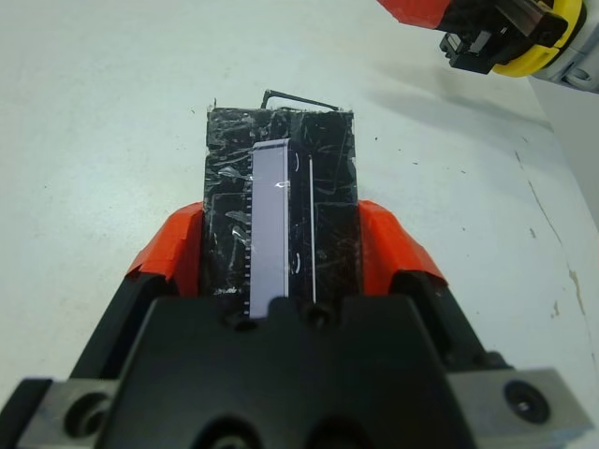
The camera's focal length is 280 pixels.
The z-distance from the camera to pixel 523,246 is 171 mm.
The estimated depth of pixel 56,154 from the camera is 144 mm.
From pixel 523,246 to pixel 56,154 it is 270 mm.
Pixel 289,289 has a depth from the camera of 98 mm.
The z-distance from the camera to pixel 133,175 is 145 mm.
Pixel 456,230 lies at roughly 167 mm from the camera.
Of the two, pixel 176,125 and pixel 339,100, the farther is pixel 339,100.
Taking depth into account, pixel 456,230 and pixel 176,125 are 177 mm apart.
